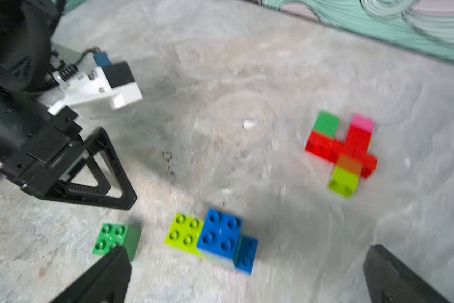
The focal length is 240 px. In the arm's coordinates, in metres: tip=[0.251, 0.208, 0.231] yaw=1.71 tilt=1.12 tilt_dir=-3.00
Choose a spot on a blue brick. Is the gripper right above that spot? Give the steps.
Blue brick: at (219, 236)
Spot straight below the gripper: (242, 298)
Gap right in the picture ≈ -0.021 m
Gap up in the picture ≈ 0.037 m
Picture right, in the arm's axes = (cos(yaw), sin(yaw)) = (cos(1.71), sin(1.71)) = (-0.139, 0.990)
Picture up, in the arm's axes = (-sin(yaw), cos(yaw)) = (-0.990, -0.139)
Move = gap right * picture right + gap up * picture up = -0.021 * (-0.139, 0.990) + 0.037 * (-0.990, -0.139) = (-0.034, -0.026) m
Goal = tip + move = (0.251, 0.208) + (-0.034, -0.026) = (0.217, 0.182) m
Length of the move = sqrt((-0.034)^2 + (-0.026)^2) = 0.043 m
Lined up (within 0.02 m)? 0.043 >= 0.02, so no
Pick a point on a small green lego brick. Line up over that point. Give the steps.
Small green lego brick: at (115, 235)
Spot straight below the gripper: (242, 298)
Gap right in the picture ≈ -0.156 m
Gap up in the picture ≈ 0.056 m
Picture right, in the arm's axes = (cos(yaw), sin(yaw)) = (cos(1.71), sin(1.71)) = (-0.139, 0.990)
Picture up, in the arm's axes = (-sin(yaw), cos(yaw)) = (-0.990, -0.139)
Move = gap right * picture right + gap up * picture up = -0.156 * (-0.139, 0.990) + 0.056 * (-0.990, -0.139) = (-0.034, -0.162) m
Goal = tip + move = (0.251, 0.208) + (-0.034, -0.162) = (0.217, 0.046) m
Length of the move = sqrt((-0.034)^2 + (-0.162)^2) = 0.166 m
Lined up before the move (within 0.02 m)? 0.166 >= 0.02, so no
